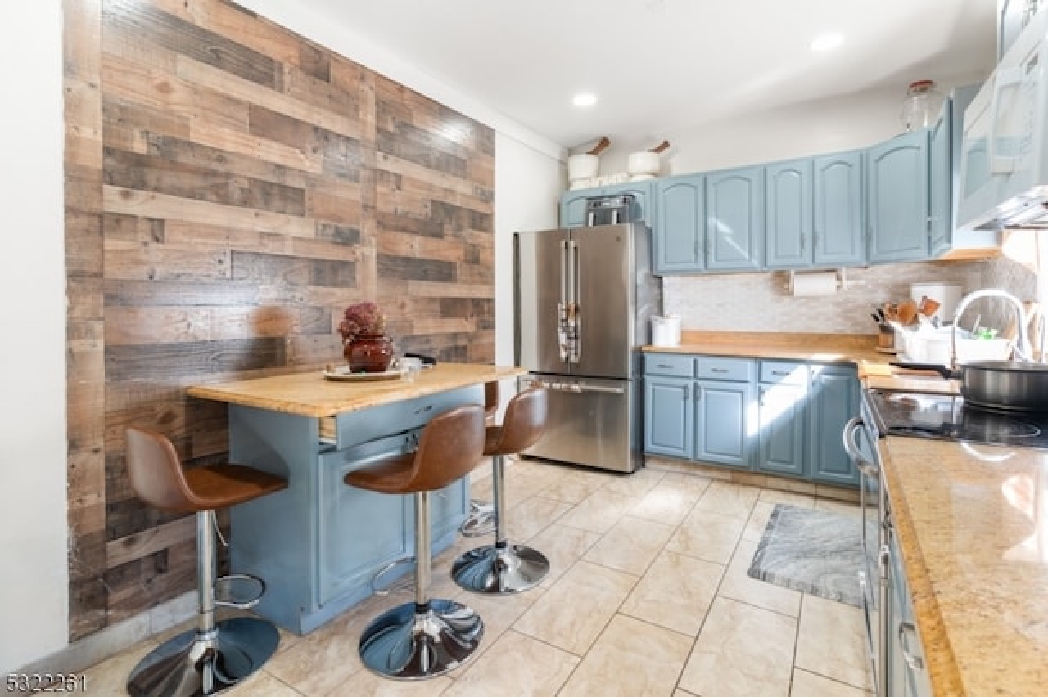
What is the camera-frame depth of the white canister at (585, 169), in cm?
451.6
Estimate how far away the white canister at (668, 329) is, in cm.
398.8
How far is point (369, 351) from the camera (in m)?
2.21
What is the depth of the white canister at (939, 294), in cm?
326.4
